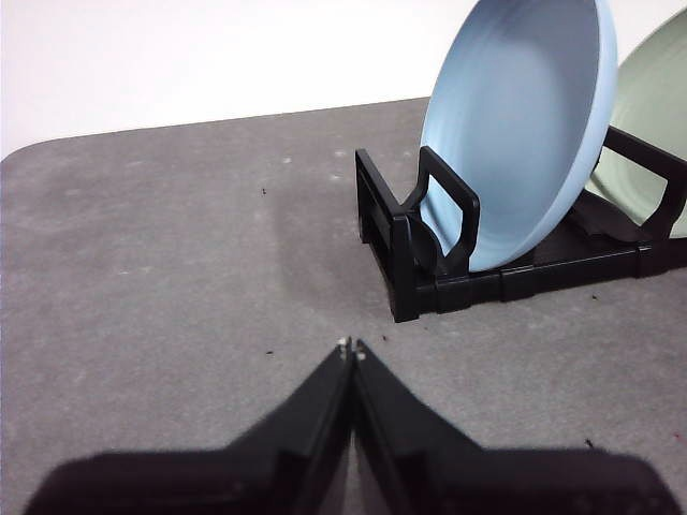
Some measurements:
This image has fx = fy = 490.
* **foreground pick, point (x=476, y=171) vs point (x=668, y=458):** point (x=668, y=458)
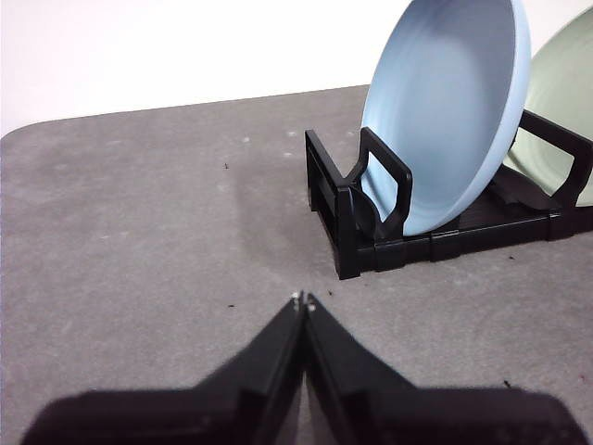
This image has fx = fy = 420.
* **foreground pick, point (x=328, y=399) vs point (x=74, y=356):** point (x=328, y=399)
